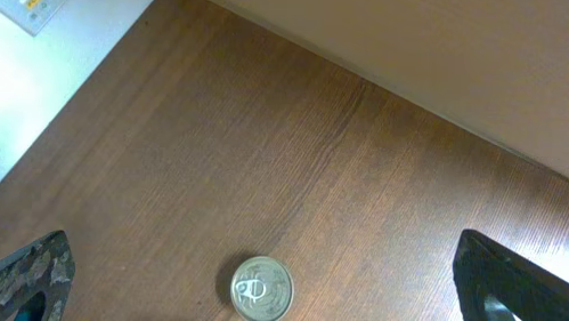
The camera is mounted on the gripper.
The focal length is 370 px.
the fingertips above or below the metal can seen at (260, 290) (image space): Above
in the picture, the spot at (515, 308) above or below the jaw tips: Below
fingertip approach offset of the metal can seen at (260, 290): 243 millimetres
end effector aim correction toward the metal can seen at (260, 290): Left 8 millimetres; down 305 millimetres
